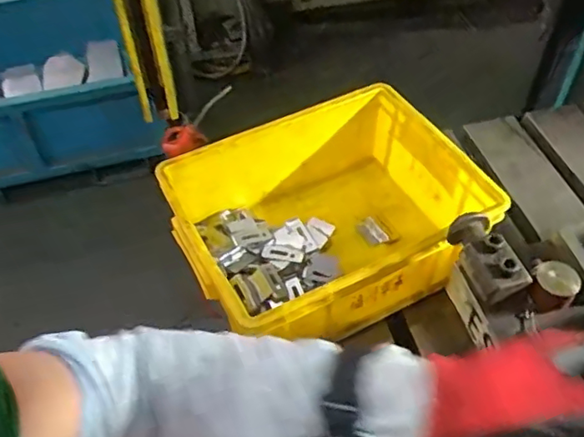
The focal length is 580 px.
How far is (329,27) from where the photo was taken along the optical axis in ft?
8.751

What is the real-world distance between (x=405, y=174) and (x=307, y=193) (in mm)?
139

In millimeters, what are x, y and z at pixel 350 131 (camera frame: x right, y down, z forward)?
(81, -120, 799)

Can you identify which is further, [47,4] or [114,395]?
[47,4]

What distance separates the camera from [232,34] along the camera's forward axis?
263.3 cm

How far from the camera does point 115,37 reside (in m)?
2.419

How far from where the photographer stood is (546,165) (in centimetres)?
83.8

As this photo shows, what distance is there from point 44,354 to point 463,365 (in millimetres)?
250

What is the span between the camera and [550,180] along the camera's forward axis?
81.0 centimetres

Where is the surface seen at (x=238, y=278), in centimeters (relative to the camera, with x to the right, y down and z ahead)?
(-6.4, 7.1, 68.9)

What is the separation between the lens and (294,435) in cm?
34.3

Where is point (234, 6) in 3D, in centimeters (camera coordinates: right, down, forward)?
(-25.1, -93.4, 255.8)

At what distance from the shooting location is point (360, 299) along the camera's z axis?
64.8 cm

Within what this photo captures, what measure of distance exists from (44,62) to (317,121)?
194.7 centimetres

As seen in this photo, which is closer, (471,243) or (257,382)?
(257,382)

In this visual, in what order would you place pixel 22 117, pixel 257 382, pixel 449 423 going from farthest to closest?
pixel 22 117 → pixel 257 382 → pixel 449 423

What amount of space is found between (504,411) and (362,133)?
53.9cm

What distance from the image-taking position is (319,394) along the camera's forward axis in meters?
0.348

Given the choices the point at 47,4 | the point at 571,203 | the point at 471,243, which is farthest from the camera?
the point at 47,4

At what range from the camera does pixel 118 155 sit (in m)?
2.221

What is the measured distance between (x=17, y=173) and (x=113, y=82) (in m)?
0.599

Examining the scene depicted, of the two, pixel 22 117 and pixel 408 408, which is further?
pixel 22 117
